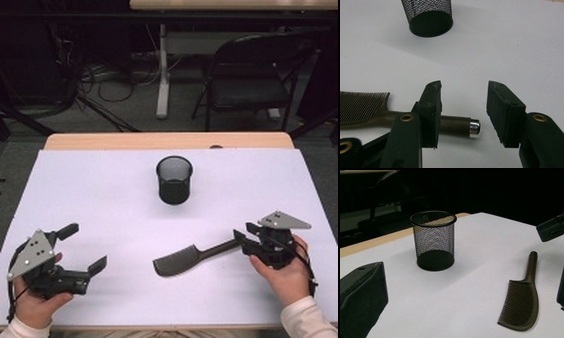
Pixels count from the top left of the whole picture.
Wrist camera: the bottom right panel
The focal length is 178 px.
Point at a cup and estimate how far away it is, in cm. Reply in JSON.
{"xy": [433, 240], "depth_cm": 32.7}
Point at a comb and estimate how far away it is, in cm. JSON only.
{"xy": [522, 296], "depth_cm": 29.6}
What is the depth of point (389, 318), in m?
0.259
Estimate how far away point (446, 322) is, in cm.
25.6
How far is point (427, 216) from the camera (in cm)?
37.0
